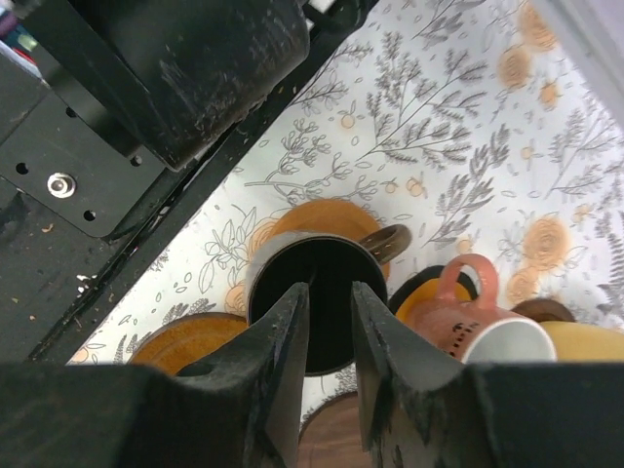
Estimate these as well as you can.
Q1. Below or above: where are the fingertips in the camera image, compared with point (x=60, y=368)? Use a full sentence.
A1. In the camera image, the fingertips are above point (x=60, y=368).

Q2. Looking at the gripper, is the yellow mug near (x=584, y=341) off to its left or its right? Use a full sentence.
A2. Aligning the TCP with the yellow mug near (x=584, y=341) requires a shift to the right.

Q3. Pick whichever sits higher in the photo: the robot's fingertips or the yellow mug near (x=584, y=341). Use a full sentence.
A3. In the photo, the robot's fingertips appear higher than the yellow mug near (x=584, y=341).

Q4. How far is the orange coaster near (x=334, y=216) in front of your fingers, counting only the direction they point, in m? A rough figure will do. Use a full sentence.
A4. Projected onto the approach axis, the distance from the fingertips to the orange coaster near (x=334, y=216) comes to 0.11 metres.

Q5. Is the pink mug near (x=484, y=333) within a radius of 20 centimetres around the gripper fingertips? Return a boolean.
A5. true

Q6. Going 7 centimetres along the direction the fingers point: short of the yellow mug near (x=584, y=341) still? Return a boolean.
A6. false

